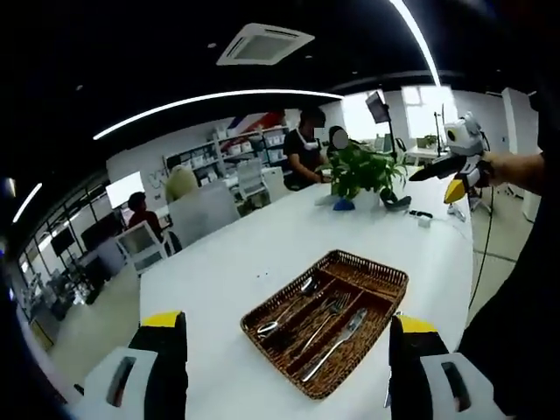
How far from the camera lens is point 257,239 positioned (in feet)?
2.761

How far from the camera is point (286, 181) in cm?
193.5

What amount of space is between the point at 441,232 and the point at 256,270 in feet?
2.362

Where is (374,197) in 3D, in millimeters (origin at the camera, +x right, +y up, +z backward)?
(388, 141, -800)

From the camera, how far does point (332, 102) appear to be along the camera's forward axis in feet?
16.753

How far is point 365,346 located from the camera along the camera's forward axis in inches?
10.28

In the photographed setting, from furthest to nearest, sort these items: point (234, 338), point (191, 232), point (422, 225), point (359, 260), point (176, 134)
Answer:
point (176, 134)
point (191, 232)
point (422, 225)
point (359, 260)
point (234, 338)

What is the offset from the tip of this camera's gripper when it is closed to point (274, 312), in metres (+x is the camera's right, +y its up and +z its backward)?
(-0.041, -0.167, -0.312)

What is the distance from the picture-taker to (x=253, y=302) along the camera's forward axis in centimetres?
49.2

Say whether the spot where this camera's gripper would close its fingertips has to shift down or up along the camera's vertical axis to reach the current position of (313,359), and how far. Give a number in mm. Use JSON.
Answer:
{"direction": "down", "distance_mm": 214}

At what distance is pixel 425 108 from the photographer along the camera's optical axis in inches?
124.15

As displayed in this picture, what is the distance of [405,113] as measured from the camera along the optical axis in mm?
3701

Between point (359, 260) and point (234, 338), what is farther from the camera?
point (359, 260)

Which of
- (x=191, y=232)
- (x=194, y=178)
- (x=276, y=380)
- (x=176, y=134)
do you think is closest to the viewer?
(x=276, y=380)

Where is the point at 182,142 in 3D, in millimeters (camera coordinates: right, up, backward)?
(-3001, 2349, -4067)

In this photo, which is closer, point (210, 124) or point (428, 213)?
point (428, 213)

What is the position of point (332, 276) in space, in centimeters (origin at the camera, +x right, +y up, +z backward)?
(10.7, -12.8, -45.7)

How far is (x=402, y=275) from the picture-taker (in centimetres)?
39.3

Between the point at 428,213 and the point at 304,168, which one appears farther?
the point at 304,168

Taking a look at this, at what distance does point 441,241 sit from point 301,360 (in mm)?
604

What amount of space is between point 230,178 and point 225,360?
3478mm

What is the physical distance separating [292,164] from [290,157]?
69mm

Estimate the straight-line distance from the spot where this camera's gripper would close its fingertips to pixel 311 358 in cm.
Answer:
27.9

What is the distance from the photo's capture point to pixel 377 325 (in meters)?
0.333

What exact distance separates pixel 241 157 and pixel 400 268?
207.35 inches

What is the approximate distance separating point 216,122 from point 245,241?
16.879ft

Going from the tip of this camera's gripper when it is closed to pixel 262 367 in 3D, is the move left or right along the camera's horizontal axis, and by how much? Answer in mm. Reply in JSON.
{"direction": "left", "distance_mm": 57}
